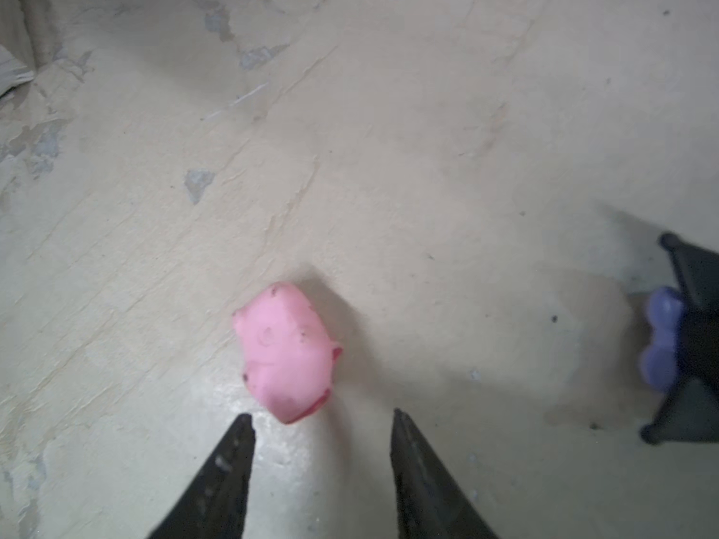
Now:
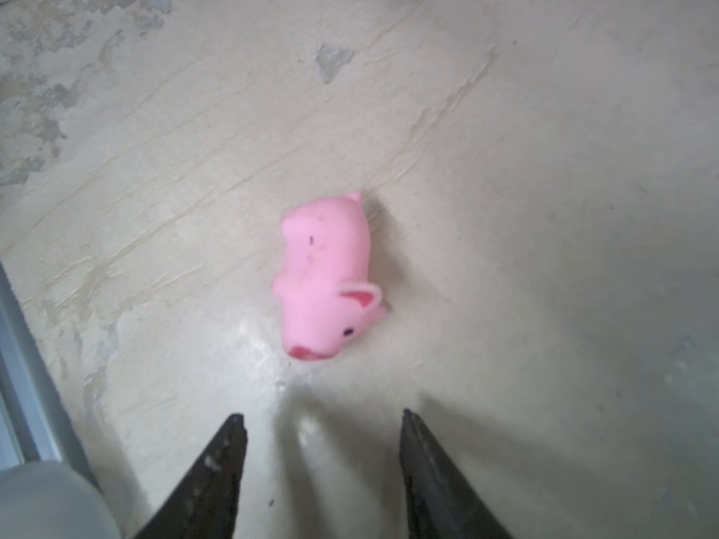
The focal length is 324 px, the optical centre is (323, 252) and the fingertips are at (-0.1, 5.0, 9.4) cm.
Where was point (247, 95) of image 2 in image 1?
[132, 223]
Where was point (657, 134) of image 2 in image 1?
[434, 212]
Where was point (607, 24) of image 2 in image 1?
[390, 130]
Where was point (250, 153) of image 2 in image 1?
[140, 275]
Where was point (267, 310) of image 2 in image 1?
[171, 413]
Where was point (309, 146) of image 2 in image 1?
[188, 260]
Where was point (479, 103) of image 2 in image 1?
[312, 205]
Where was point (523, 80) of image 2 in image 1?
[340, 182]
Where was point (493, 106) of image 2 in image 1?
[322, 205]
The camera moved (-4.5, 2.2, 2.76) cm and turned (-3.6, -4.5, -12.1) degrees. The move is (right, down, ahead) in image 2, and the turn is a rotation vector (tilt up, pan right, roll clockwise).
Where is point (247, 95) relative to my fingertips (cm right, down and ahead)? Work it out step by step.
Match in image 1: (132, 223)
Lens distortion: small, but non-square pixels can throw off triangulation
Estimated depth ≈ 14.4 cm
Right of the camera ≈ -3.4 cm
Down from the camera ≈ -6.5 cm
Offset = (right, down, depth) - fingertips = (-3.4, -6.5, 14.4) - (-0.1, 5.0, 9.4) = (-3.3, -11.5, 5.0) cm
Would closing now pinch that exact spot? no
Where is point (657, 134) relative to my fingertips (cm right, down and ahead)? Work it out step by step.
Match in image 1: (434, 212)
Lens distortion: small
Corrected for the turn = (434, 212) rotated by (3.6, 4.5, 12.1) degrees = (473, 218)
Shift in x = 473 - 657 = -184 px
Pixels from centre = 473 - 323 = 150 px
Depth = (focal length × move right - pixels from centre × move ahead) / shift = (324 × (-4.5) - 150 × 2.76) / (-184) = (-1458 - 414) / (-184) = -1872 / (-184) = 10.2 cm
Right of the camera ≈ 10.5 cm
Down from the camera ≈ -3.5 cm
Offset = (right, down, depth) - fingertips = (10.5, -3.5, 10.2) - (-0.1, 5.0, 9.4) = (10.6, -8.5, 0.8) cm
Would closing now pinch that exact spot? no
